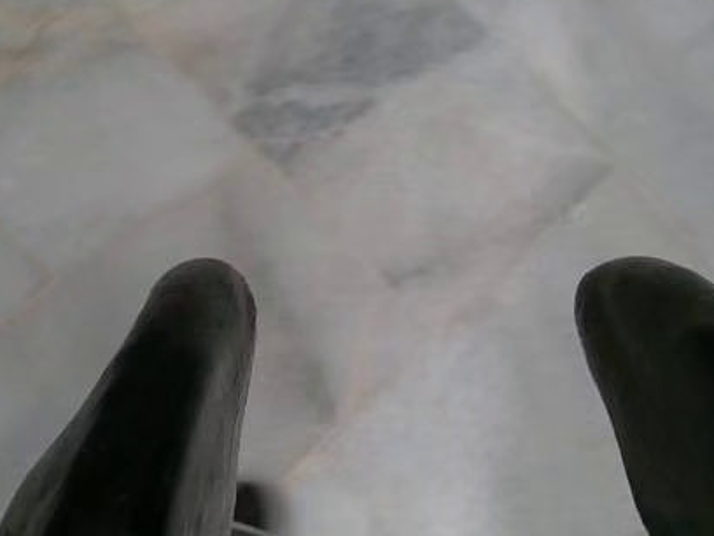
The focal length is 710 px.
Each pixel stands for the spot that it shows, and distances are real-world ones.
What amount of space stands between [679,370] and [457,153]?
0.641 meters

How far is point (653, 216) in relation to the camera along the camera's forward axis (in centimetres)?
71.5

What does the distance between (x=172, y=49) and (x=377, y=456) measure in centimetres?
43.9

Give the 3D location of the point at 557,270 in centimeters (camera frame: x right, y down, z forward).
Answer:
(19.1, 0.3, 69.5)

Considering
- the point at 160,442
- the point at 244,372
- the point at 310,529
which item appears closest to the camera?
the point at 160,442

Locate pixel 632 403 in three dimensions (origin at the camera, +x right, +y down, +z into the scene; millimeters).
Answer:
(33, 16, 87)

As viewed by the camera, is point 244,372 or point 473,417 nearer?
point 244,372

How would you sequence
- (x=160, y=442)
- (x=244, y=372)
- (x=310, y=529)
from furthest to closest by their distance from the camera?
1. (x=310, y=529)
2. (x=244, y=372)
3. (x=160, y=442)

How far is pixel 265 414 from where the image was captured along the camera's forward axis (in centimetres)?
64.9

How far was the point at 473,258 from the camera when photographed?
68.9 centimetres

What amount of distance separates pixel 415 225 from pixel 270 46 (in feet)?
0.750

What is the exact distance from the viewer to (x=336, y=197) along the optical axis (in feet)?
2.252

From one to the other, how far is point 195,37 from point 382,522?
1.633ft

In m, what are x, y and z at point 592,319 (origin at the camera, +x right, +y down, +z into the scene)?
(0.032, 0.007, 0.100)

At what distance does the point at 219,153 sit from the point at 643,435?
0.634 meters

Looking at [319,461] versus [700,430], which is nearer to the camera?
[700,430]

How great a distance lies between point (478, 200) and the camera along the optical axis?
0.698 meters

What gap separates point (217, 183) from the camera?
2.223 ft

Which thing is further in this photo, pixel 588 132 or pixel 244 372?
pixel 588 132

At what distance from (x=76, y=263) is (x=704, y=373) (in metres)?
0.653

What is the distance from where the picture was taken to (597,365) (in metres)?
0.098

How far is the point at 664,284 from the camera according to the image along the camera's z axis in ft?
0.297

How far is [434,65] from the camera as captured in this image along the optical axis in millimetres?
714
